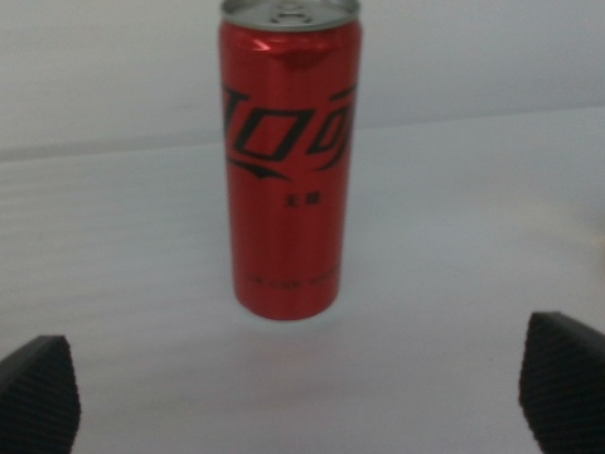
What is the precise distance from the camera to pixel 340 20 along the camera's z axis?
0.675ft

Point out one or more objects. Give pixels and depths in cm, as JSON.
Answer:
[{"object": "red can", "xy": [286, 164], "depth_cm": 22.4}]

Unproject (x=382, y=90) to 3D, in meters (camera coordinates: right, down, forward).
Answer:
(0.070, -0.120, 0.505)

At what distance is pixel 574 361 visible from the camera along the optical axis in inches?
3.98

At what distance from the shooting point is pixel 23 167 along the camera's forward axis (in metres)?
0.415

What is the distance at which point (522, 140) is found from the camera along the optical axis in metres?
0.467

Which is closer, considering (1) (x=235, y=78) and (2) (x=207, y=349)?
(1) (x=235, y=78)

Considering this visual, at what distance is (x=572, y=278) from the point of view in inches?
12.93

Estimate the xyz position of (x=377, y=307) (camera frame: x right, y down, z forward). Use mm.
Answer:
(40, 43, 307)

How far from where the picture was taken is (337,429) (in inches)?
9.65

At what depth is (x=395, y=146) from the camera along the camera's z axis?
1.478 feet

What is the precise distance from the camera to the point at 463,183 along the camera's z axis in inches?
16.06

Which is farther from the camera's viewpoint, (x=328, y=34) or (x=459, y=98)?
(x=459, y=98)

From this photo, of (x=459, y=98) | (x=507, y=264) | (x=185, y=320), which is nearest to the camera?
(x=185, y=320)

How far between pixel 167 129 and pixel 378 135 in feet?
0.576

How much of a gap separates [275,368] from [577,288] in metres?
0.175

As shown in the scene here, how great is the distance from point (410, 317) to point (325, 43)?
0.158 metres

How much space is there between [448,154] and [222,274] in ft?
0.698
